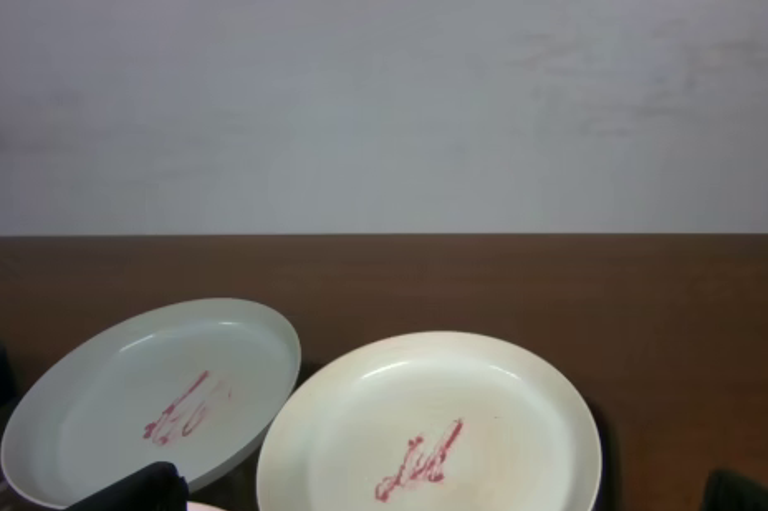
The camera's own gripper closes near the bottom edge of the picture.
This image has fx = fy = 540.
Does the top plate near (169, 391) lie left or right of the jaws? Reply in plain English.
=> I'm going with left.
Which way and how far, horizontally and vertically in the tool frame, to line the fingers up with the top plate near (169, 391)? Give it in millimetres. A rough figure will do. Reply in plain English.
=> You'd move 194 mm to the left and 150 mm down.
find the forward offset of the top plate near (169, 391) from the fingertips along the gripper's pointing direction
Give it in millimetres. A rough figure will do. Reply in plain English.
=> 246 mm from the fingertips.
